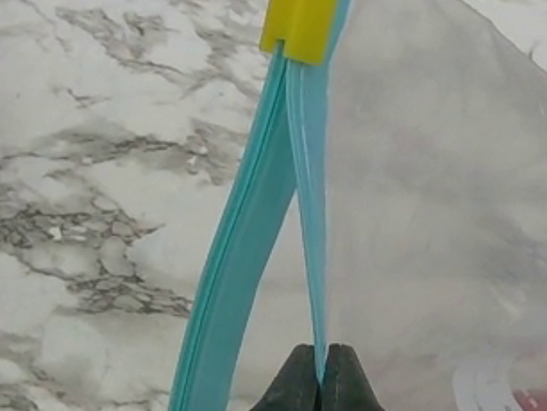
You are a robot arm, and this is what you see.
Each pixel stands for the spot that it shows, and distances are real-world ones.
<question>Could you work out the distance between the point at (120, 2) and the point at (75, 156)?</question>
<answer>0.113 m</answer>
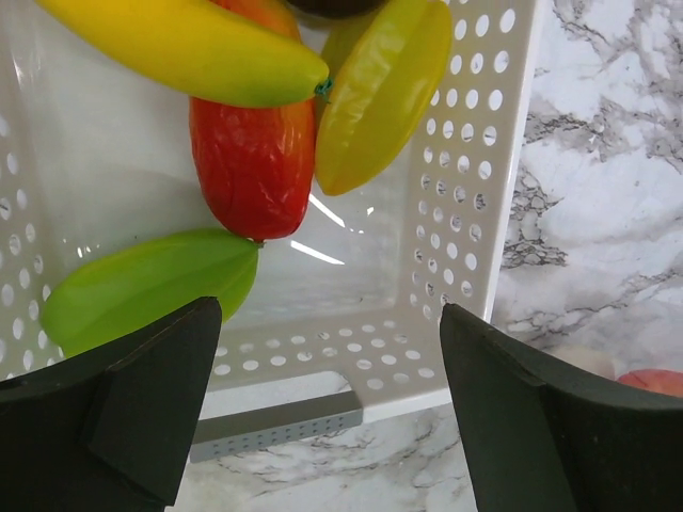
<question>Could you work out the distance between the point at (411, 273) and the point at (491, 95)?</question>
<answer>0.118 m</answer>
